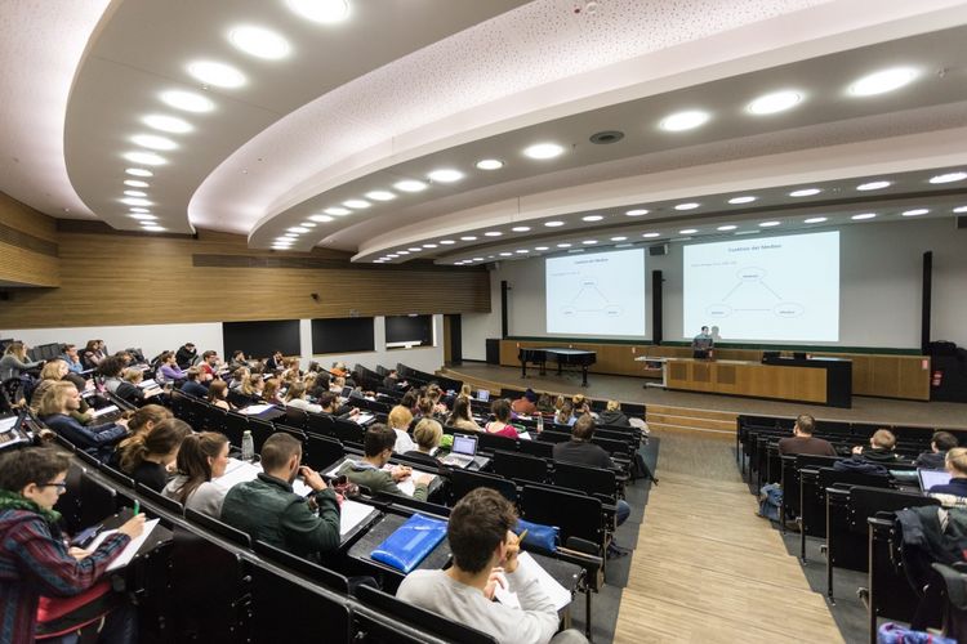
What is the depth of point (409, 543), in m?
2.088
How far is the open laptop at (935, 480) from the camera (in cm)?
346.9
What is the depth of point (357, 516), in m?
2.400
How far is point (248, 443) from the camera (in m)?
4.125
